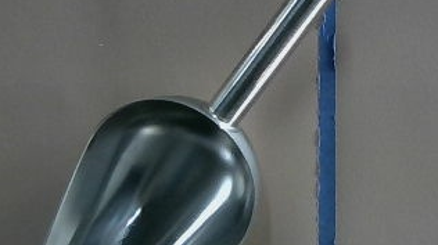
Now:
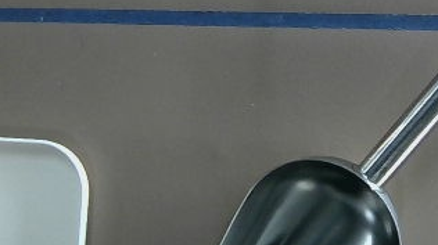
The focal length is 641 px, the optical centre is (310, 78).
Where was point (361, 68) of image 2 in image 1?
out of view
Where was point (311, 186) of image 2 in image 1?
[159, 128]
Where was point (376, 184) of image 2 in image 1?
[227, 123]
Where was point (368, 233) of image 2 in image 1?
[226, 175]
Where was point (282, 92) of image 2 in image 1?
[132, 28]
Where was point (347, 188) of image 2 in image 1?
[199, 129]
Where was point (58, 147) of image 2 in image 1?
out of view
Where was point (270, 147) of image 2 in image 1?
[123, 90]
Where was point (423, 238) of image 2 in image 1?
[291, 179]
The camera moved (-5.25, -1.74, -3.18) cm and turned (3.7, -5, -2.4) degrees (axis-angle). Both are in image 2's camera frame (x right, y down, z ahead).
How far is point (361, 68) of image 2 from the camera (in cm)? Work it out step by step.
Match in image 1: out of view, so can't triangulate
Depth by eye ≈ 41.2 cm
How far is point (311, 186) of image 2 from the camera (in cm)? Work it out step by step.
Match in image 1: (159, 128)
Lens distortion: small
Corrected for the turn = (159, 128) rotated by (-3.7, 5, 2.4) degrees = (213, 164)
Parallax in x = 213 - 311 = -98 px
Pixels from centre = 213 - 310 = -97 px
Depth = (focal length * move right - pixels from centre * move ahead) / parallax = (641 * (-5.25) - (-97) * (-3.18)) / (-98) = (-3365.25 - 308.46) / (-98) = -3673.71 / (-98) = 37.5 cm
